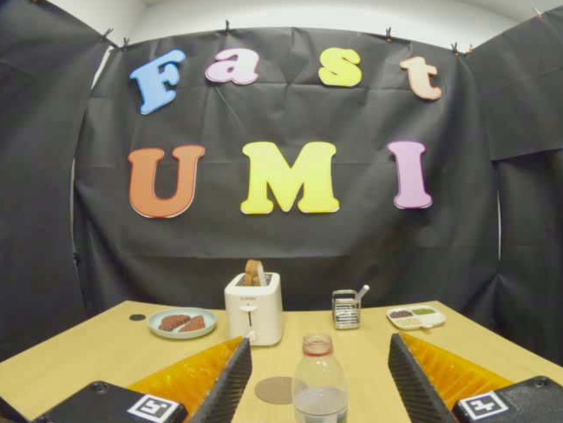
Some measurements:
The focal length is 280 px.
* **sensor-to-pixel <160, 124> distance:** 1034 mm
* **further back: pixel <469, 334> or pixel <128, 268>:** Pixel <128, 268>
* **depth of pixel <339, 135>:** 1034 mm
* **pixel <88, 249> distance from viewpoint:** 949 mm
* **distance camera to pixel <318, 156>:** 1014 mm
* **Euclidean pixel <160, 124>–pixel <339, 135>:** 713 mm
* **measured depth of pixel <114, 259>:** 955 mm
